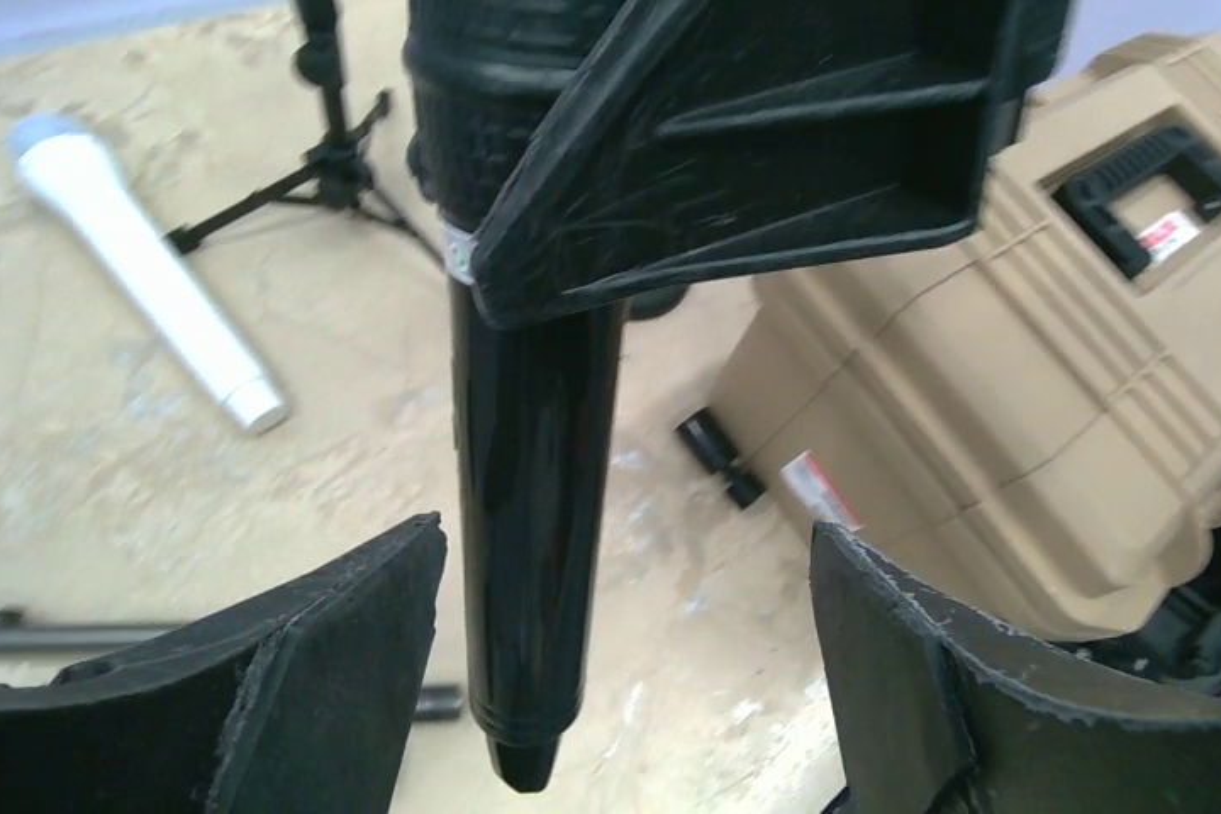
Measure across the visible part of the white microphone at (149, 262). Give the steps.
Actual size ≈ 23.7 cm
Edges: (24, 118), (284, 416)
Size in the image = sqrt((284 - 24)^2 + (416 - 118)^2) = 395 px
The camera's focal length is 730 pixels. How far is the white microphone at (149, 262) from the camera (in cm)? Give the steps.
Depth = focal length * actual size / size in the image = 730 * 23.7 / 395 = 43.8 cm
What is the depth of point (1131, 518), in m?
0.30
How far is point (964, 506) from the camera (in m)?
0.33
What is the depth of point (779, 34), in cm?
9.7
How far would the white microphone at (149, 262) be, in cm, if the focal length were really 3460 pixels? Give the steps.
Depth = focal length * actual size / size in the image = 3460 * 23.7 / 395 = 207.6 cm
